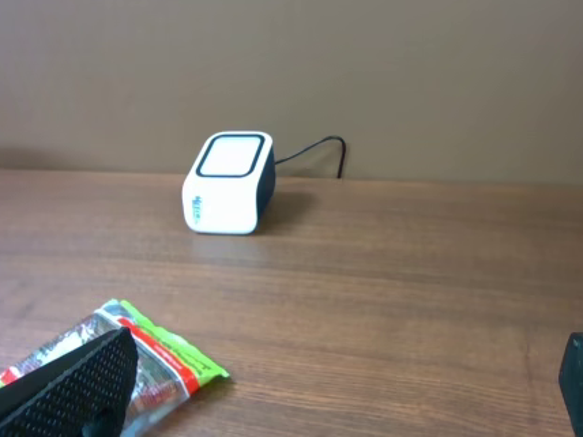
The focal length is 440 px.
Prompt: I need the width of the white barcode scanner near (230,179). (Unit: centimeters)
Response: Approximately 10.3 cm.

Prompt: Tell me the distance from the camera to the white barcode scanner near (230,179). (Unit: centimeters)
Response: Approximately 50.3 cm.

